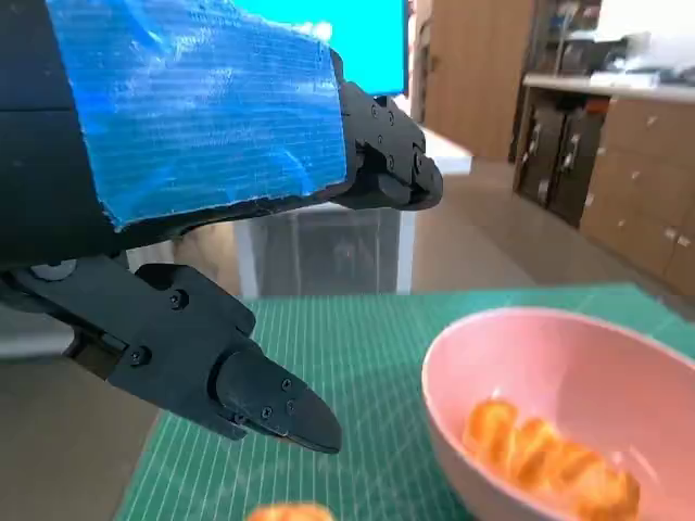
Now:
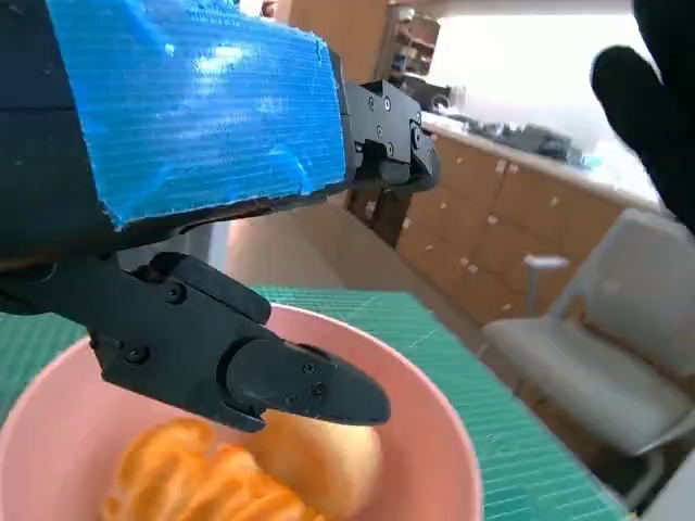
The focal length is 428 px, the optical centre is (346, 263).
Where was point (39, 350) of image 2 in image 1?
[351, 354]
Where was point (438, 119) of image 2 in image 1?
[615, 79]
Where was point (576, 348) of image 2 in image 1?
out of view
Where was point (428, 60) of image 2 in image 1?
[594, 13]
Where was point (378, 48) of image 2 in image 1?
[532, 16]
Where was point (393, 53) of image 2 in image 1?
[550, 15]
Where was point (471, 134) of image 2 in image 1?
[664, 85]
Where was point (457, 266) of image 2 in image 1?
[662, 240]
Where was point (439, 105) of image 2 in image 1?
[617, 60]
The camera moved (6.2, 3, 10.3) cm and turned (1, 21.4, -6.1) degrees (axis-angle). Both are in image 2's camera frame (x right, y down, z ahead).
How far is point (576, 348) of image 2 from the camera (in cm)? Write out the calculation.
Match in image 1: out of view, so can't triangulate
Estimated depth ≈ 119.9 cm
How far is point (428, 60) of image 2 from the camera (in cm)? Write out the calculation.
Match in image 1: (594, 13)
Lens distortion: small
Without the rotation = (594, 13) rotated by (-1, -21.4, 6.1) degrees = (431, 71)
Shift in y = 71 - 60 = 11 px
Pixels from centre = 71 - 263 = -192 px
Depth = (focal length · move down - pixels from centre · move ahead) / shift = (428 · 3 - (-192) · 10.3) / 11 = (1284 - (-1977.6)) / 11 = 3261.6 / 11 = 296.5 cm
